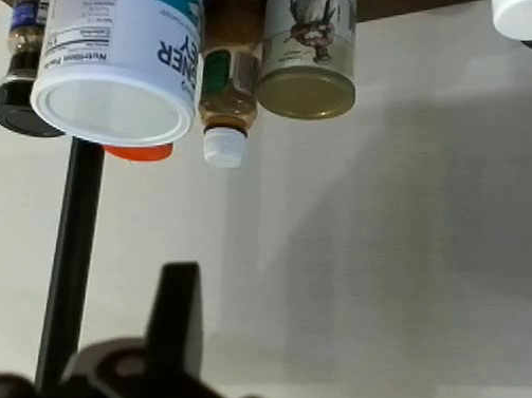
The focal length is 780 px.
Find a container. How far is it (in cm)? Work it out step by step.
Location: (113, 95)
Endpoints: (51, 3), (201, 28)
Apparent size = √((201 − 51)² + (28 − 3)²) = 152 px
Physical size ≈ 9.3 cm
Depth = focal length × physical size ÷ apparent size = 780 × 9.3 ÷ 152 = 47.7 cm
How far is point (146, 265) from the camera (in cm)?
77.5
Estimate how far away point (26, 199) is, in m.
0.87
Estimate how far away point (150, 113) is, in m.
0.49
